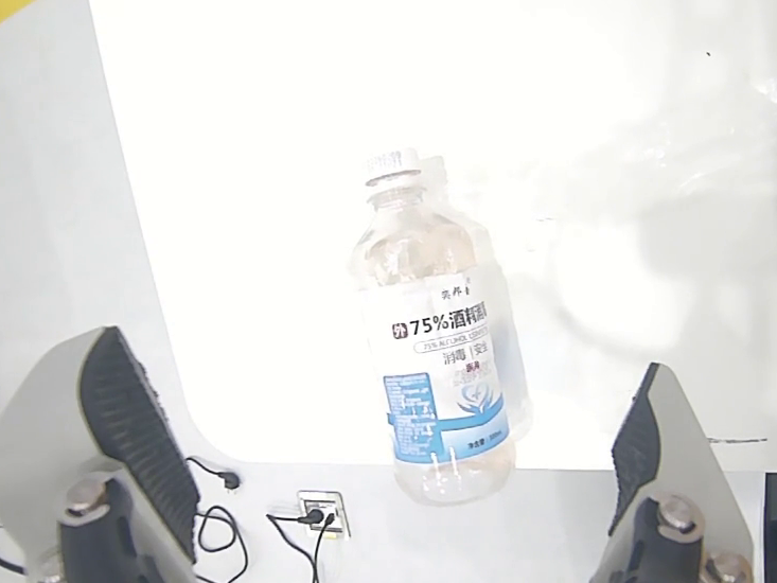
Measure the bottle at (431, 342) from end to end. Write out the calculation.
Actual span ≈ 17.6 cm
Endpoints: (391, 153), (466, 501)
Apparent span = √((466 − 391)² + (501 − 153)²) = 356 px
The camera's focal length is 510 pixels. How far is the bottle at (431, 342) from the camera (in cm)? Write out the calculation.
Distance from the camera = focal length × actual span / apparent span = 510 × 17.6 / 356 = 25.2 cm
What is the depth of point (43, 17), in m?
1.12
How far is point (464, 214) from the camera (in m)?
0.28
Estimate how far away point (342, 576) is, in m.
1.15
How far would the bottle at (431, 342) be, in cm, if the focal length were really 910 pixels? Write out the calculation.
Distance from the camera = focal length × actual span / apparent span = 910 × 17.6 / 356 = 45.0 cm
